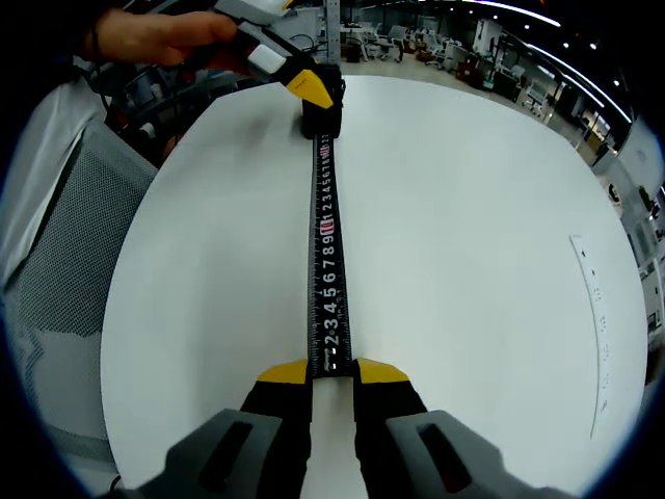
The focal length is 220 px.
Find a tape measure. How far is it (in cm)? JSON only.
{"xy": [328, 332], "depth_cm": 12.2}
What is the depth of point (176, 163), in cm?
23.8
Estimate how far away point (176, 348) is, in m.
0.128
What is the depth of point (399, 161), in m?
0.214
